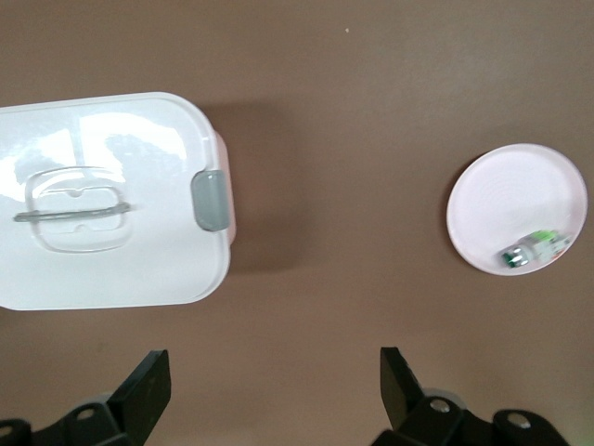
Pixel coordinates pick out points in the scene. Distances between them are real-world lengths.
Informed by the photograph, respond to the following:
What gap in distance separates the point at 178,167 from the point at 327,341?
359 mm

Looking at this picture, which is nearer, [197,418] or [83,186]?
[83,186]

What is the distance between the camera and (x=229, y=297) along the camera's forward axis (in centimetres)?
57.6

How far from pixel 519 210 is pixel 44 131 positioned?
0.607 meters

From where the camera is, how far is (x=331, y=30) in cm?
48.7

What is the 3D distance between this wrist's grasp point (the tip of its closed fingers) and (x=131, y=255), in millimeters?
305

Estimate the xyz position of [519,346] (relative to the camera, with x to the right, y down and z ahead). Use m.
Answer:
(0.341, 0.188, 0.551)

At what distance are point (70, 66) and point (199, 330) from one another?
449mm

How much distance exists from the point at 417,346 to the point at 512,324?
147mm

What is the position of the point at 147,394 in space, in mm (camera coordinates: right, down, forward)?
(-54, 60, 126)

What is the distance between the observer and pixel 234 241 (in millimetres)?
557

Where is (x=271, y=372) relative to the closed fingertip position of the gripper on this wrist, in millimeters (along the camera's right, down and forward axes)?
(-35, 186, 432)

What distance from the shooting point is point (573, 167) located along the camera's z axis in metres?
0.483

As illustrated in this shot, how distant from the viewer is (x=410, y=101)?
497mm

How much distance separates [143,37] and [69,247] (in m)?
0.313

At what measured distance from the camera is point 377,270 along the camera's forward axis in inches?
21.53

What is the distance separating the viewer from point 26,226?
0.410 metres

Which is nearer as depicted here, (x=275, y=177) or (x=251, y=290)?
(x=275, y=177)

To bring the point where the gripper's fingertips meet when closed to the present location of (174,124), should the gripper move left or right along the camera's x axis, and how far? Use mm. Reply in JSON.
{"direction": "left", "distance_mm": 119}

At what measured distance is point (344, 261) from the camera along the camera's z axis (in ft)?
1.801

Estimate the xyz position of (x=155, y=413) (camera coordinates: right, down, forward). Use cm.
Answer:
(-5.4, 7.1, 13.4)

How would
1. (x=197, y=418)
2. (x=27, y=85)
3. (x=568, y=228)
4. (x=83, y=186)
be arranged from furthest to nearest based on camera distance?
(x=197, y=418) → (x=27, y=85) → (x=568, y=228) → (x=83, y=186)

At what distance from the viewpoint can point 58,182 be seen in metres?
0.395

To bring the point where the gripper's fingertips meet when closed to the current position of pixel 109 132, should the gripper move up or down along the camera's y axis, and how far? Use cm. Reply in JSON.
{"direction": "up", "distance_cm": 15.8}

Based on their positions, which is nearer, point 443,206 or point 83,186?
point 83,186

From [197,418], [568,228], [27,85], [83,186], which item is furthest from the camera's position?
[197,418]

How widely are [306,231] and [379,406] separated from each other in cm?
31.8
